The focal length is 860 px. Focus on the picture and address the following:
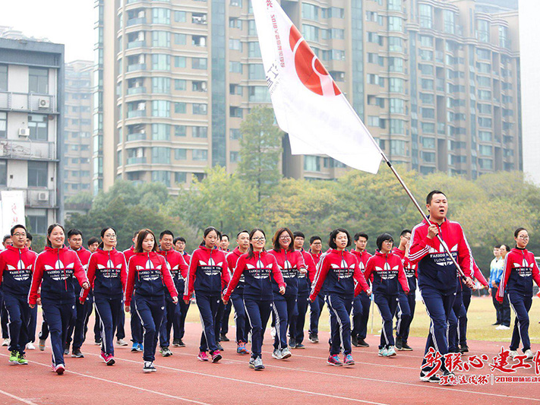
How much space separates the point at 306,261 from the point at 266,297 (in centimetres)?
423

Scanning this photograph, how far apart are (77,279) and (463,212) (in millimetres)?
60160

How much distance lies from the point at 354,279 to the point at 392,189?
2176 inches

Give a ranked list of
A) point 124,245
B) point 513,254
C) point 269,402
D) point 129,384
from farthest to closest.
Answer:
point 124,245, point 513,254, point 129,384, point 269,402

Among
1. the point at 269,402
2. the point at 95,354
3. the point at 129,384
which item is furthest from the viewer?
the point at 95,354

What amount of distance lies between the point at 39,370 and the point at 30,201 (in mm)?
42456

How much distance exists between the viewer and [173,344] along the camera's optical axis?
17114mm

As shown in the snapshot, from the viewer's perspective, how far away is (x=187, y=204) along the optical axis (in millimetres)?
76204

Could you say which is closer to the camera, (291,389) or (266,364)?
(291,389)

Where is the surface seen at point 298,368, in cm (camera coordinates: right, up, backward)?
(41, -245, -1269)

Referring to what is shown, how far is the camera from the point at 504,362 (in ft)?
39.7

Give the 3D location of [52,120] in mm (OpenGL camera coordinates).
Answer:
(-13780, 5186, -54562)

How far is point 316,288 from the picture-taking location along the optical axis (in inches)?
524

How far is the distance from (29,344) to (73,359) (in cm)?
260

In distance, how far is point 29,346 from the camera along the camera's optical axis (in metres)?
16.4

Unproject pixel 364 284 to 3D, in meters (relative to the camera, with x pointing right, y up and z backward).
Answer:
(1.46, -1.27, -13.35)

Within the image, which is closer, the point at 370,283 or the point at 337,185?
the point at 370,283

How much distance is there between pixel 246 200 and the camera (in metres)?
73.1

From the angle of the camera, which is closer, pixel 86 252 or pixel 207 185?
pixel 86 252

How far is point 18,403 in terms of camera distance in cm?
934

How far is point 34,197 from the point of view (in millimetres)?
53720

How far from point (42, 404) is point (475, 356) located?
19.3ft

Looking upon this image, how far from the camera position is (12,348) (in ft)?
43.7
